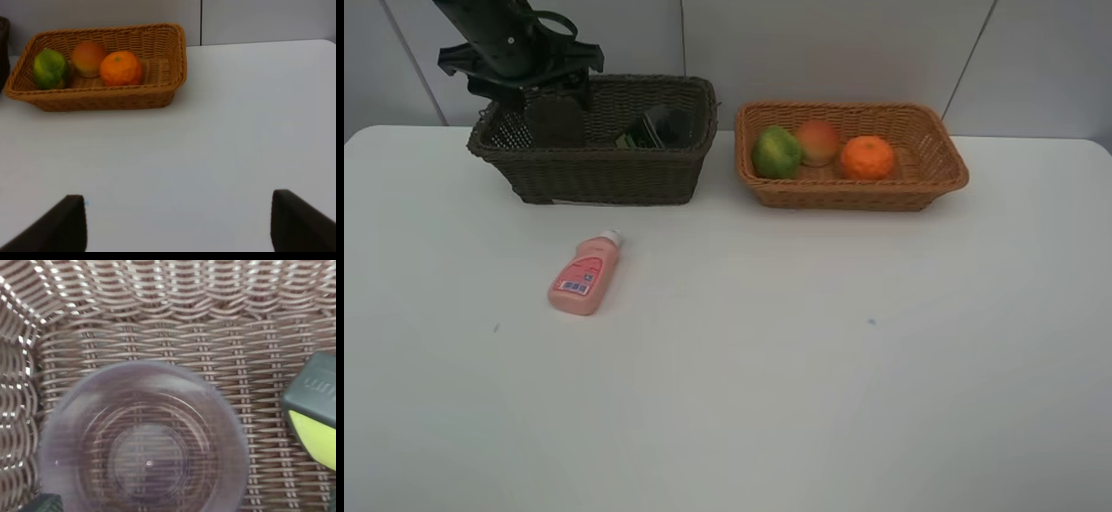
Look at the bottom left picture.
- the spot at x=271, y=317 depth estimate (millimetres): 263
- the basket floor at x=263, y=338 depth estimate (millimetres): 260
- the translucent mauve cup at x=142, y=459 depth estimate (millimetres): 237
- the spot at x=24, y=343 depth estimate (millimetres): 258
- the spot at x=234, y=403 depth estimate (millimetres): 254
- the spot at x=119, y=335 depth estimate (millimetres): 261
